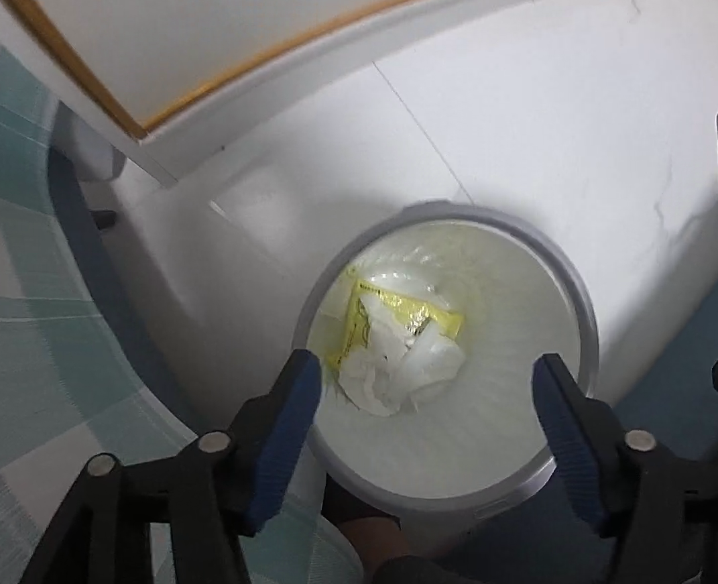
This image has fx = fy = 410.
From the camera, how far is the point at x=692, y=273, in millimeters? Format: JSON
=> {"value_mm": 506}
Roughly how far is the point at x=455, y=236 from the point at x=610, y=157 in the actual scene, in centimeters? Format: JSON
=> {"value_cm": 38.9}
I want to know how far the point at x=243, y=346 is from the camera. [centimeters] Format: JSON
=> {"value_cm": 46.9}
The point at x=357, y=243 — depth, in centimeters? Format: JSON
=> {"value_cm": 23.9}
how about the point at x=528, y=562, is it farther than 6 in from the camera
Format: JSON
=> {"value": true}
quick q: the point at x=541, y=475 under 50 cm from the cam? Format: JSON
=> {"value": true}
